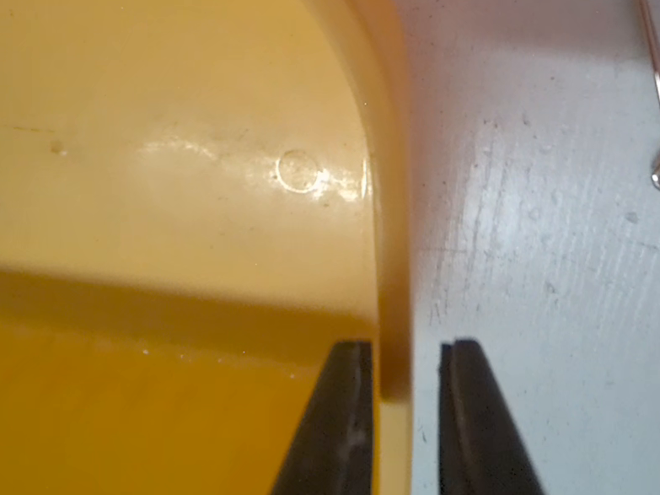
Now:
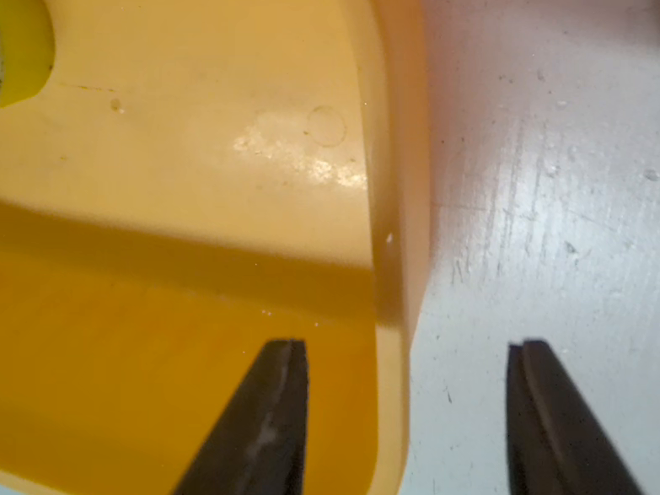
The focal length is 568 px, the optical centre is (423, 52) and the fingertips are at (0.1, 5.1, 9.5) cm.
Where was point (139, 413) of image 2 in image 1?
[94, 481]
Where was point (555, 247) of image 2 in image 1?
[536, 288]
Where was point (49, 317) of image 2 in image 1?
out of view
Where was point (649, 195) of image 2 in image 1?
[629, 236]
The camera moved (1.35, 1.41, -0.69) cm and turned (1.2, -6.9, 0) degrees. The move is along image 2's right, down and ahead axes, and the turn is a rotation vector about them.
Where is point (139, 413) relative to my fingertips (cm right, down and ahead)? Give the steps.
Same point in image 1: (94, 481)
Lens distortion: small
Corrected for the turn = (94, 481) rotated by (-1.2, 6.9, 0) degrees = (176, 474)
Parallax in y = 474 - 413 = 61 px
Pixels from centre = 474 - 52 = 422 px
Depth = (focal length * move down - pixels from centre * move ahead) / parallax = (568 * 1.41 - 422 * (-0.69)) / 61 = (800.88 - (-291.18)) / 61 = 1092.06 / 61 = 17.9 cm
Right of the camera ≈ -9.0 cm
Down from the camera ≈ 10.6 cm
Offset = (right, down, depth) - fingertips = (-9.0, 10.6, 17.9) - (0.1, 5.1, 9.5) = (-9.1, 5.5, 8.4) cm
Between the fingers? no
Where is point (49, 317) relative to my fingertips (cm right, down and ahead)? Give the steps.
Same point in image 1: out of view, so can't triangulate
Estimated depth ≈ 20.6 cm
Right of the camera ≈ -13.6 cm
Down from the camera ≈ 9.0 cm
Offset = (right, down, depth) - fingertips = (-13.6, 9.0, 20.6) - (0.1, 5.1, 9.5) = (-13.7, 3.9, 11.1) cm
Between the fingers? no
